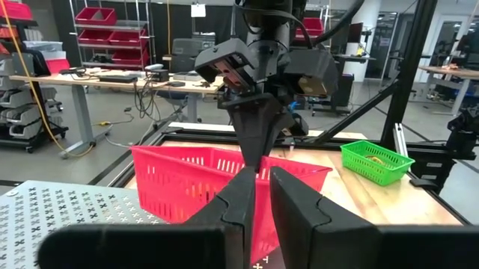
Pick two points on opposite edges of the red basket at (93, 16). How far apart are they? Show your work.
Actual size ≈ 69.3 cm
Opposite edges: (75, 16), (116, 16)
Apparent size = 116 - 75 = 41 px
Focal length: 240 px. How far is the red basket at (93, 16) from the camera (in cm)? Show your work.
Distance from the camera = focal length * actual size / apparent size = 240 * 69.3 / 41 = 405.7 cm
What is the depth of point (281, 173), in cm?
9.6
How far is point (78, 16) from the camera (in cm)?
409.4
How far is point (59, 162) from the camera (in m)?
2.23
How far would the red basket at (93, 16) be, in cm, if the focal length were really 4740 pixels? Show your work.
Distance from the camera = focal length * actual size / apparent size = 4740 * 69.3 / 41 = 8011.8 cm
